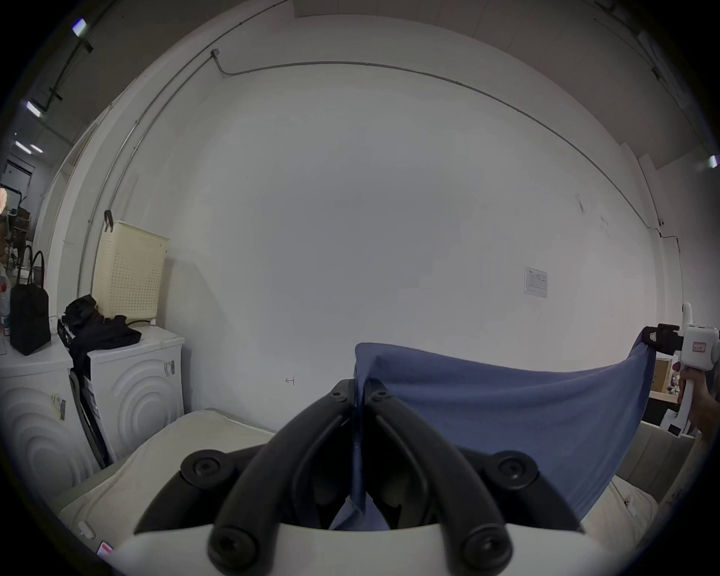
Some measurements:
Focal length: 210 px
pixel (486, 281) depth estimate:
1.00 metres
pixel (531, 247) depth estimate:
1.03 metres
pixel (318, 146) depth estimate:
1.05 metres
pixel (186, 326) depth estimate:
0.95 metres
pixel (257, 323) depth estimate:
0.96 metres
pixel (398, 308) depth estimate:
0.98 metres
